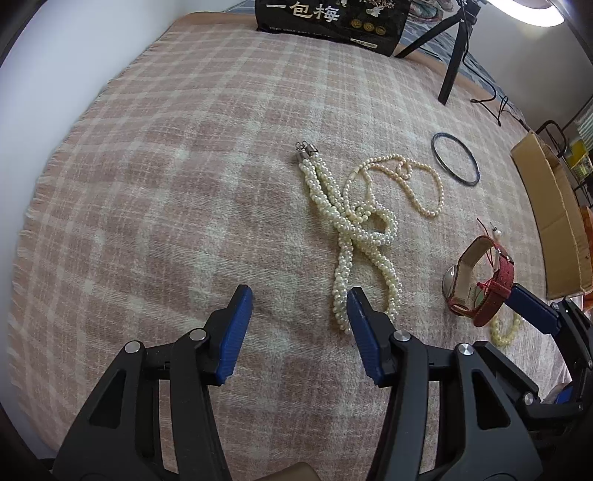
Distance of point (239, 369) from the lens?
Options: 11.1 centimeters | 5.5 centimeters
11.1 centimeters
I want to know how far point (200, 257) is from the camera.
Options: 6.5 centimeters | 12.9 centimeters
12.9 centimeters
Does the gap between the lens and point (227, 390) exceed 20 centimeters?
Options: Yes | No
No
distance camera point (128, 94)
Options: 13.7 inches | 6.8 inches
6.8 inches
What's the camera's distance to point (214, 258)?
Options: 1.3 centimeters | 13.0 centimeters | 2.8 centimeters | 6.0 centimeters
13.0 centimeters
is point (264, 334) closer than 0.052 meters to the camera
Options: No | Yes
No
